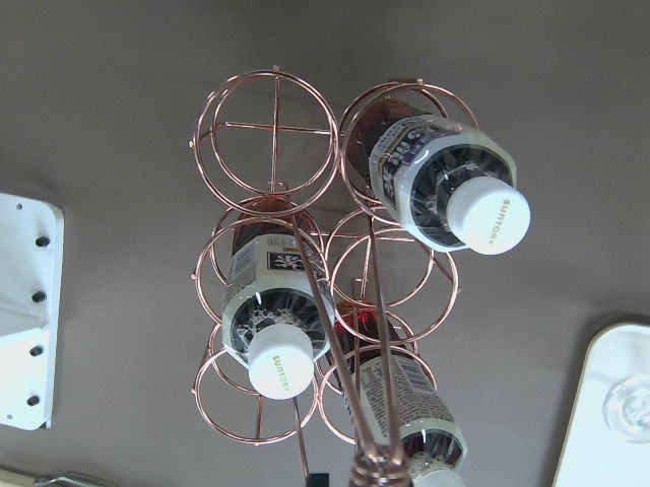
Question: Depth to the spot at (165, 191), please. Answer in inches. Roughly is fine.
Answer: 19 in.

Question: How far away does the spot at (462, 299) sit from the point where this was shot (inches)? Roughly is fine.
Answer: 18 in.

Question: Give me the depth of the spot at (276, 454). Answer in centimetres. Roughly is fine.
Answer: 50 cm.

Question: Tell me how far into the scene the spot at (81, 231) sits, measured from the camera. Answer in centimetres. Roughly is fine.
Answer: 48 cm.

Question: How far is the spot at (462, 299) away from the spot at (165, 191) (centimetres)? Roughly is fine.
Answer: 31 cm.

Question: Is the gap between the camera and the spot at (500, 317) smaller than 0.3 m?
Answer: No.

